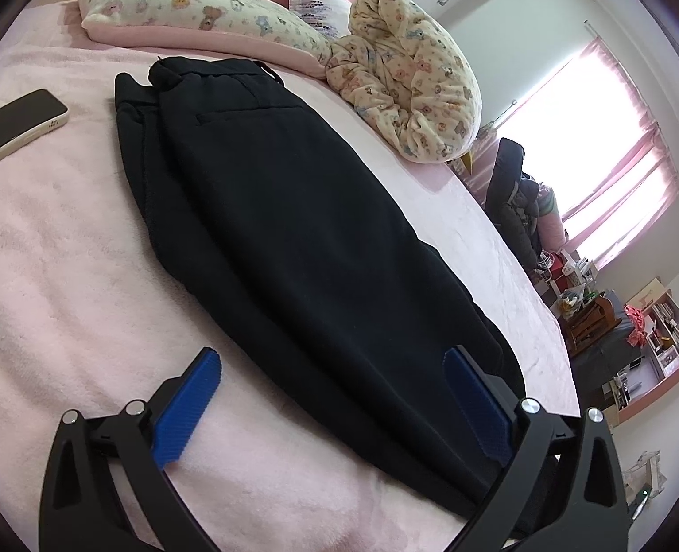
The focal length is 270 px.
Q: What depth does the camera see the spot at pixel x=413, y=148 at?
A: about 53.1 cm
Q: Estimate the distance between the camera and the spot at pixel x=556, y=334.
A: about 91.0 cm
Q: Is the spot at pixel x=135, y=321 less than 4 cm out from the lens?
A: no
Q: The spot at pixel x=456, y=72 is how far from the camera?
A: about 45.4 cm
